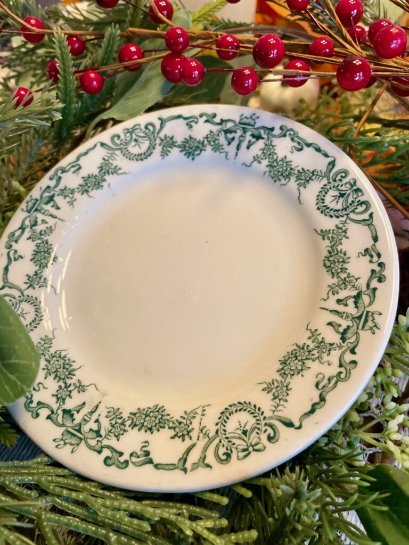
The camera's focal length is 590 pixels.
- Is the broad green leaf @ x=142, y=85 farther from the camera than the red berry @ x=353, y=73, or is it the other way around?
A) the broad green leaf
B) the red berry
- A
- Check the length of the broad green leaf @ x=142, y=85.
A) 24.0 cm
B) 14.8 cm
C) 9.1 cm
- C
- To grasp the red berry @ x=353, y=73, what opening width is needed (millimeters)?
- 17 mm.
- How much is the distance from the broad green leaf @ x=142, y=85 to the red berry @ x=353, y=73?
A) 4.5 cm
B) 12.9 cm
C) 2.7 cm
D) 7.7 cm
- B
